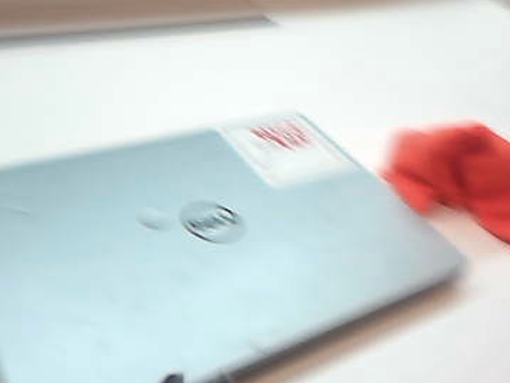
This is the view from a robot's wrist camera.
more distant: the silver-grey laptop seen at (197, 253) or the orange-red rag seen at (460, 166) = orange-red rag
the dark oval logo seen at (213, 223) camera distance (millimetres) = 469
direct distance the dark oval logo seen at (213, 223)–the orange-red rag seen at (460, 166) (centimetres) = 24.0
